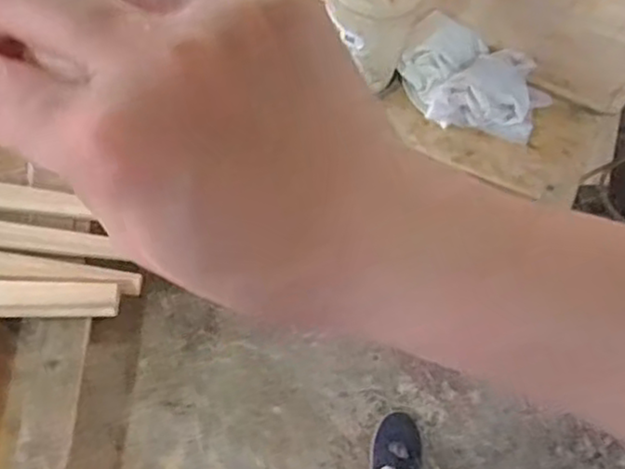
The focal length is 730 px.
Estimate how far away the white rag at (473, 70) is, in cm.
88.8
